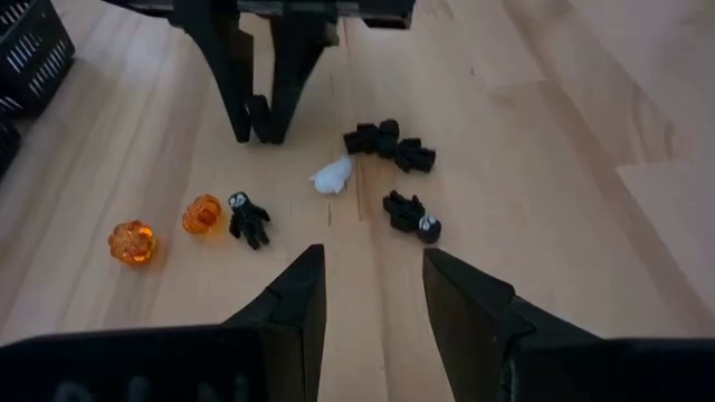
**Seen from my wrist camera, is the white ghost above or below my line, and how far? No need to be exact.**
up: 1 mm

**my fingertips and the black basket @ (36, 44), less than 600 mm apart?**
yes

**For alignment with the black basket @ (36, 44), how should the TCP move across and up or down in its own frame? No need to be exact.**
left: 265 mm, up: 78 mm

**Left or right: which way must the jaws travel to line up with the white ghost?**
left

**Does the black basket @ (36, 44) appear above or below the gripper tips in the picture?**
above

